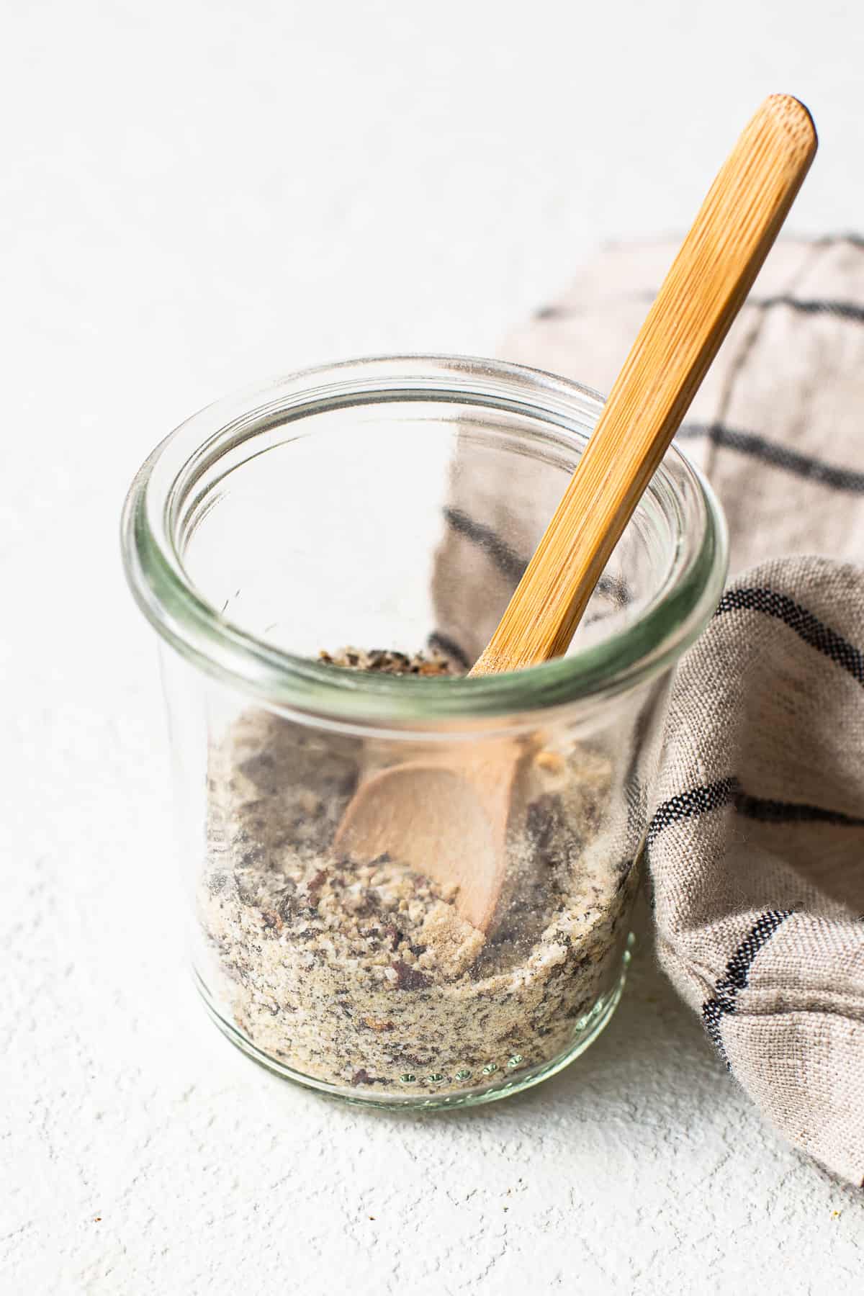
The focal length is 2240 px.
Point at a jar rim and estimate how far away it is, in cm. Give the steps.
Pixel: (371, 687)
Edges: (122, 521), (718, 599)
Span in pixels = sqrt((718 - 122)^2 + (599 - 521)^2) = 601 px
Actual span ≈ 6.8 cm
Depth = focal length * actual span / span in pixels = 2240 * 6.8 / 601 = 25.3 cm
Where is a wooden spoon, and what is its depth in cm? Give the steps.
Pixel: (595, 516)
Edges: (420, 866), (795, 101)
Span in pixels = sqrt((795 - 420)^2 + (866 - 101)^2) = 852 px
Actual span ≈ 10.0 cm
Depth = focal length * actual span / span in pixels = 2240 * 10.0 / 852 = 26.3 cm
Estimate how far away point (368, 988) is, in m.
0.266
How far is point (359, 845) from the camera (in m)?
0.269
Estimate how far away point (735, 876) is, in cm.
28.9
